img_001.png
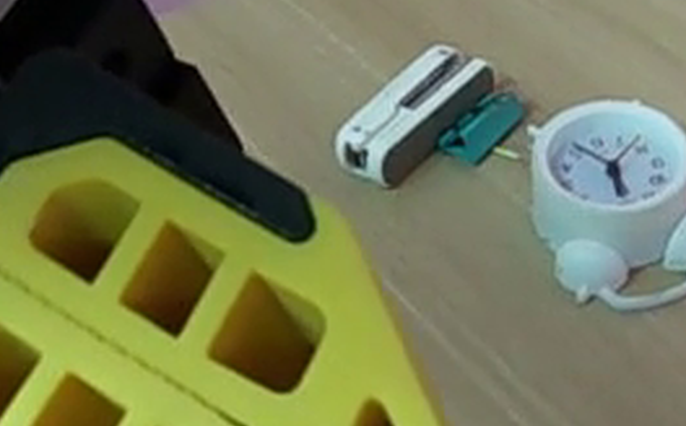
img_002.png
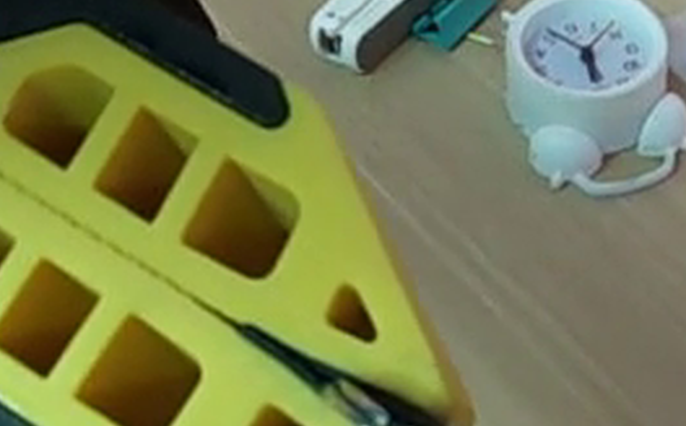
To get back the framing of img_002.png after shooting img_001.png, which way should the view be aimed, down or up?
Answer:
down
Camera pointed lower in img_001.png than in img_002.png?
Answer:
no
